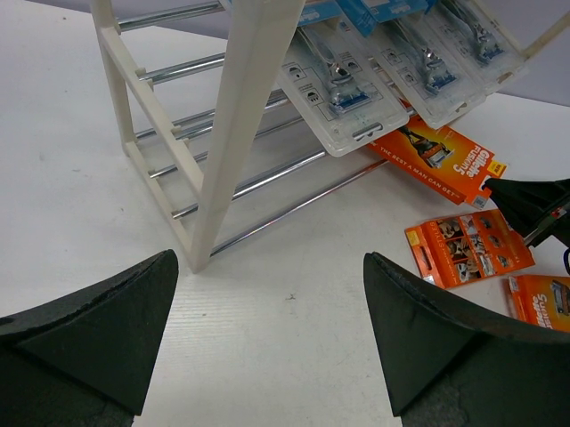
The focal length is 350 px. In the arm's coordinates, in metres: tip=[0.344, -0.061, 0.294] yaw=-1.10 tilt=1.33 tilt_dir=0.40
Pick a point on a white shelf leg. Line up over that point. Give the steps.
White shelf leg: pixel (264, 24)
Spot straight below the gripper: (210, 331)
Gap right in the picture ≈ -0.021 m, after correcting for the viewing angle (in raw pixels, the point is right of the landing spot)
Gap up in the picture ≈ 0.051 m
Picture right, in the arm's axes = (cos(yaw), sin(yaw)) = (cos(-1.10), sin(-1.10)) = (0.454, -0.891)
Picture up, in the arm's axes = (-sin(yaw), cos(yaw)) = (0.891, 0.454)
Move = gap right × picture right + gap up × picture up = -0.021 × (0.454, -0.891) + 0.051 × (0.891, 0.454) = (0.036, 0.042) m
Target = tip + move = (0.344, -0.061) + (0.036, 0.042) = (0.380, -0.019) m
Distance to move = √(0.036² + 0.042²) = 0.055 m
Lined up before the move (within 0.02 m)? 0.055 ≥ 0.02, so no
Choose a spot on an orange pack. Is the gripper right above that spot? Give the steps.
Orange pack: pixel (461, 249)
Spot straight below the gripper: (210, 331)
Gap right in the picture ≈ 0.344 m
Gap up in the picture ≈ 0.125 m
Picture right, in the arm's axes = (cos(yaw), sin(yaw)) = (cos(-1.10), sin(-1.10)) = (0.454, -0.891)
Picture up, in the arm's axes = (-sin(yaw), cos(yaw)) = (0.891, 0.454)
Move = gap right × picture right + gap up × picture up = 0.344 × (0.454, -0.891) + 0.125 × (0.891, 0.454) = (0.268, -0.250) m
Target = tip + move = (0.344, -0.061) + (0.268, -0.250) = (0.612, -0.311) m
Distance to move = √(0.268² + (-0.250)²) = 0.367 m
Lined up (within 0.02 m)? 0.367 ≥ 0.02, so no
